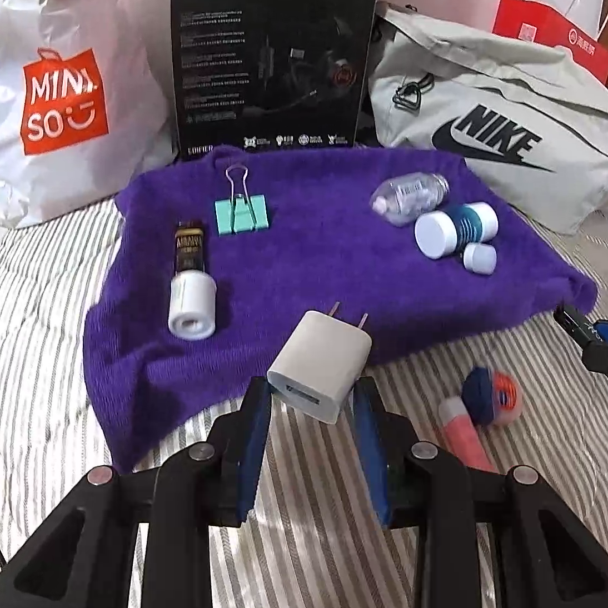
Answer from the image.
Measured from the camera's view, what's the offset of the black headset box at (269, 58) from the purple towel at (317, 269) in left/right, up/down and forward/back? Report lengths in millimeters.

left by 46, up by 222, forward by 35

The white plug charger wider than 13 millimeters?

yes

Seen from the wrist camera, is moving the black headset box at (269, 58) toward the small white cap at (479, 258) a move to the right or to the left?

right

